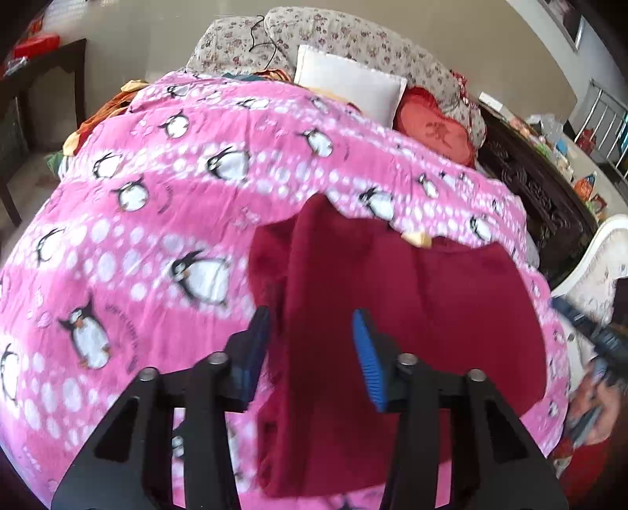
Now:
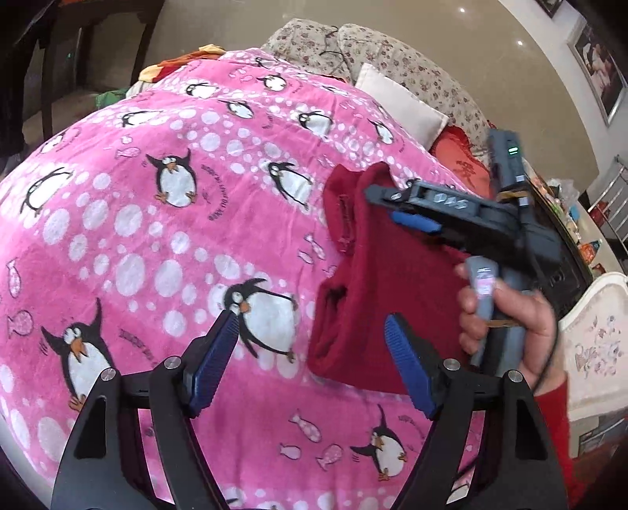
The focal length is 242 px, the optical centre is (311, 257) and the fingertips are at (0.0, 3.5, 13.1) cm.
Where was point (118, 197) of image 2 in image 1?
[55, 375]
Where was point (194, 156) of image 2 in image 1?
[96, 296]
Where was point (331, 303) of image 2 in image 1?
[267, 431]
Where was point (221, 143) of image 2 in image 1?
[116, 264]
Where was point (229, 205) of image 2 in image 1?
[142, 345]
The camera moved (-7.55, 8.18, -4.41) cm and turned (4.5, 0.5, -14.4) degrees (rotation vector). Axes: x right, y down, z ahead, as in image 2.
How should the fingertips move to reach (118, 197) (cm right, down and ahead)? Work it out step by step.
Same point in image 1: (55, 375)
Lens distortion: too large to triangulate
Estimated depth ≈ 11.7 cm
Right of the camera ≈ -12.6 cm
Down from the camera ≈ -3.9 cm
From the fingertips = (right, down, depth) − fingertips = (-12.6, -3.9, 11.7) − (0.0, 3.5, 13.1) = (-12.6, -7.4, -1.4) cm
Would closing now pinch that exact spot? no
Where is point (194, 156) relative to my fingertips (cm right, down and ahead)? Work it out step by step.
Same point in image 1: (96, 296)
Lens distortion: too large to triangulate
Estimated depth ≈ 17.1 cm
Right of the camera ≈ -9.6 cm
Down from the camera ≈ -8.3 cm
From the fingertips = (right, down, depth) − fingertips = (-9.6, -8.3, 17.1) − (0.0, 3.5, 13.1) = (-9.6, -11.8, 4.0) cm
Would closing now pinch that exact spot? no
